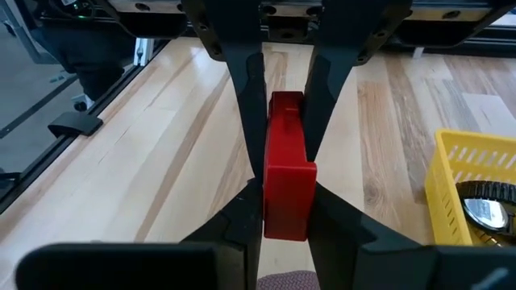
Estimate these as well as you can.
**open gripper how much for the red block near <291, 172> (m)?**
Just about 0.016 m.

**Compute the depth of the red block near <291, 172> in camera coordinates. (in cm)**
8.2 cm or so.

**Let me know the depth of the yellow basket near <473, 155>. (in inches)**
Its depth is about 8.4 in.

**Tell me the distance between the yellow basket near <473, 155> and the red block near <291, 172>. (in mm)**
~212 mm

